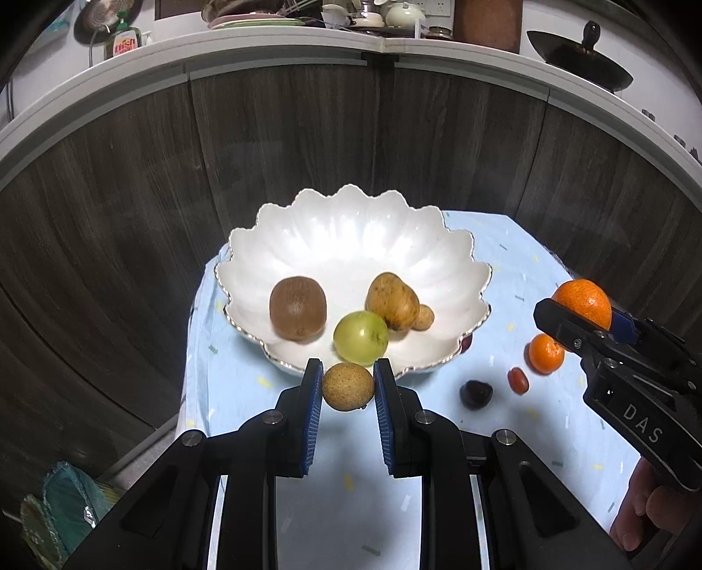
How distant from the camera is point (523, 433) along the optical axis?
0.196 meters

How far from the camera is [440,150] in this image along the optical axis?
0.509m

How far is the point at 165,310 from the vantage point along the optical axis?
41.3cm

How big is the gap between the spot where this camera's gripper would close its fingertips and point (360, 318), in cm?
9.7

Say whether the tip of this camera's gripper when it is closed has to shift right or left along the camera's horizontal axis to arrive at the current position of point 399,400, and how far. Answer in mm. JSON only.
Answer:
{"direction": "right", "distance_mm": 19}

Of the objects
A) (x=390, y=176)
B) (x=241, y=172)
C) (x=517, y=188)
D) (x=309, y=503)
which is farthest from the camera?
(x=390, y=176)

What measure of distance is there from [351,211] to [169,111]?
0.310 meters

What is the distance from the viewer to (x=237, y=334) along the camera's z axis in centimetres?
26.5

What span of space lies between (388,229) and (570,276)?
319mm

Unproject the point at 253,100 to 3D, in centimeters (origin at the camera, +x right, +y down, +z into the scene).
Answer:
(-15.2, -32.0, 33.0)

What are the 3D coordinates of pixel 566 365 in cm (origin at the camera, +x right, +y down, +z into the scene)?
(26.5, 8.2, 23.9)

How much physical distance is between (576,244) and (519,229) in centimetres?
14.8

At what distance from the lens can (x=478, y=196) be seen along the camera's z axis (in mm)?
512

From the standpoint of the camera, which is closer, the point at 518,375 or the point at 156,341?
the point at 518,375

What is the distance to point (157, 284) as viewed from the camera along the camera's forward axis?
1.238ft

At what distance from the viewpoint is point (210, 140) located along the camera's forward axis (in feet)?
1.056

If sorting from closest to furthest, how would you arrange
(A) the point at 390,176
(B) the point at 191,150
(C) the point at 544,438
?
(C) the point at 544,438 < (B) the point at 191,150 < (A) the point at 390,176

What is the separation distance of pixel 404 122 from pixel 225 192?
42.9 cm

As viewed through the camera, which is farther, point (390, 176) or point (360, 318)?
point (390, 176)

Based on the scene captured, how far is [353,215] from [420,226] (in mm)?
93

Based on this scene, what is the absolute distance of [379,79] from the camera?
0.479 m

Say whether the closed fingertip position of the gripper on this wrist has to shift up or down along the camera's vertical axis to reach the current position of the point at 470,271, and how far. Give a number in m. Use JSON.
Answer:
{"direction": "up", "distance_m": 0.064}

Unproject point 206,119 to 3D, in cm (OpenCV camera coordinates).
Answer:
(-20.9, -26.6, 29.5)

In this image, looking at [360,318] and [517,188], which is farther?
[517,188]

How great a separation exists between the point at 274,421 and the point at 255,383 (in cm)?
17.4

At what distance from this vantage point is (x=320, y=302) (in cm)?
24.6

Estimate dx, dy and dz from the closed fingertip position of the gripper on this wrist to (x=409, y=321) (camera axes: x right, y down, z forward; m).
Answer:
(0.056, -0.014, 0.106)
